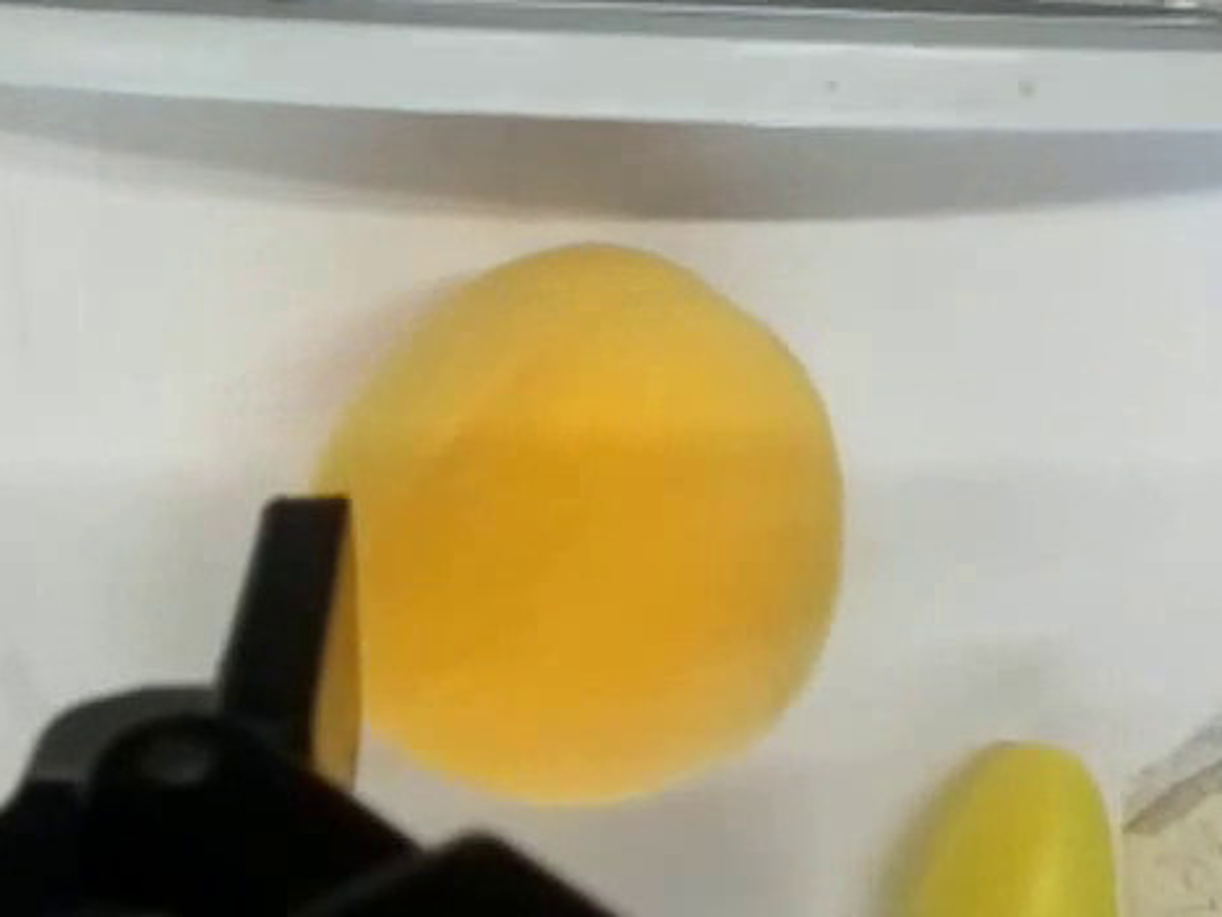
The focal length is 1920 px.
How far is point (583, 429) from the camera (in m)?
0.216
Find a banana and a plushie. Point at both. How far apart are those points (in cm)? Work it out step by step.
Banana: pixel (1011, 866), depth ≈ 27.4 cm
Plushie: pixel (578, 536), depth ≈ 21.8 cm
Difference in the image plane ≈ 8.2 cm
Depth difference = 27.4 - 21.8 = 5.6 cm
Straight-line distance = sqrt(difference in the image plane^2 + depth difference^2) = sqrt(8.2^2 + 5.6^2) = 9.9 cm
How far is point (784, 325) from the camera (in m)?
0.268
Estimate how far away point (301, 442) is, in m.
0.260
